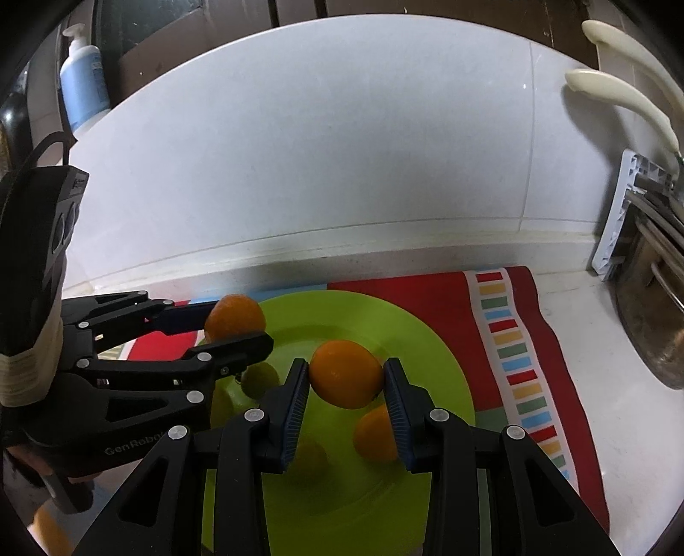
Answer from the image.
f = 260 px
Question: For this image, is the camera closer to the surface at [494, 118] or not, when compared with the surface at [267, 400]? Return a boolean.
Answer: false

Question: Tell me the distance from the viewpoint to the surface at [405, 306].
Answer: The distance between the lens and the surface at [405, 306] is 8.6 in.

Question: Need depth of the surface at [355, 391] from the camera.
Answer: The surface at [355, 391] lies at roughly 4.0 in from the camera.

